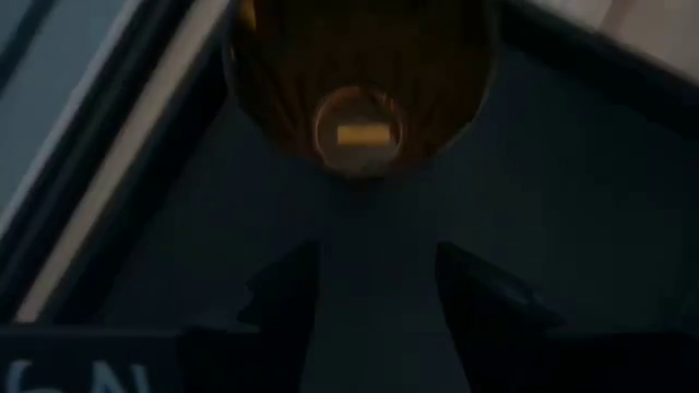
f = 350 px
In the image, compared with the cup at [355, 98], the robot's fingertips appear lower.
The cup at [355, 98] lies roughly 11.5 cm from the fingertips.
